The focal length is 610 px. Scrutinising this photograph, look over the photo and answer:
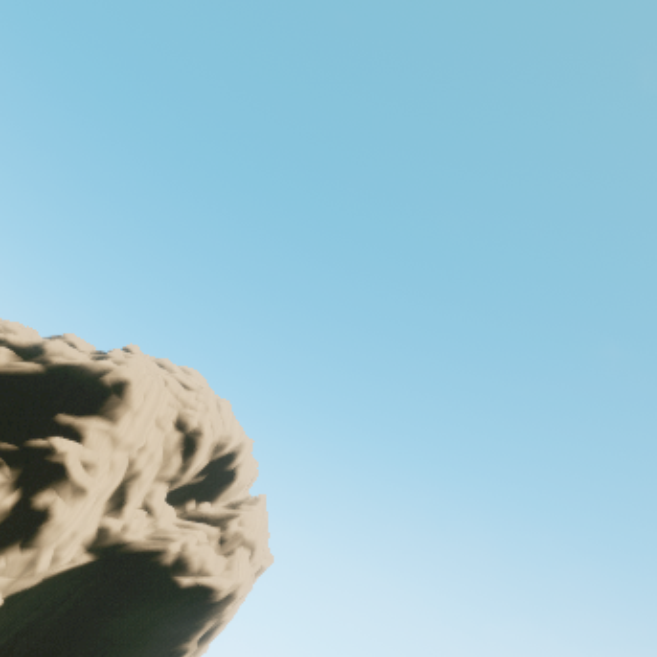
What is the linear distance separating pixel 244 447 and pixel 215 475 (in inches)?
119

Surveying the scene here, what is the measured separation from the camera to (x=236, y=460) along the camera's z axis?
45612 millimetres

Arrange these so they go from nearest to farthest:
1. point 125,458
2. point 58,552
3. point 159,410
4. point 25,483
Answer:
1. point 25,483
2. point 58,552
3. point 125,458
4. point 159,410

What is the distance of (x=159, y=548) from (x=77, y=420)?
33.2 ft

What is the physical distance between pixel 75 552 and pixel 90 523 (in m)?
1.92

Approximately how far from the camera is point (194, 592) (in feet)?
128

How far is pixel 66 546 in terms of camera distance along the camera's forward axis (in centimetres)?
3308

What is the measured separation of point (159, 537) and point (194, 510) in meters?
5.63

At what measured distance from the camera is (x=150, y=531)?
127 ft

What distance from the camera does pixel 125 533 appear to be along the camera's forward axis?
36974mm

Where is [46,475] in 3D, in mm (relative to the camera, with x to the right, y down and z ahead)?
(-15238, 7925, 30685)

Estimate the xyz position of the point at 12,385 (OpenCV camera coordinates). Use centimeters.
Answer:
(-1808, 331, 3210)

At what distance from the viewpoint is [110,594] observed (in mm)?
36769

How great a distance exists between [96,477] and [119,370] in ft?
21.2

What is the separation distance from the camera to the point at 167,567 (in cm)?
3780

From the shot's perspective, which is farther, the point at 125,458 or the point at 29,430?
the point at 125,458

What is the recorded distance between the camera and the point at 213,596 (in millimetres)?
39993

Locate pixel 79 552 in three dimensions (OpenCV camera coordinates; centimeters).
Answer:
(-1510, 1340, 3468)

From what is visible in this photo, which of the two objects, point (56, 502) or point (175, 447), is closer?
point (56, 502)

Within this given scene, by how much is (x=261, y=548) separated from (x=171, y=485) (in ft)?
29.0

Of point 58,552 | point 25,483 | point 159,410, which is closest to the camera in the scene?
point 25,483

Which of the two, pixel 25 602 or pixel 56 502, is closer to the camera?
pixel 56 502

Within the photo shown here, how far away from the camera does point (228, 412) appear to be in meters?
45.2
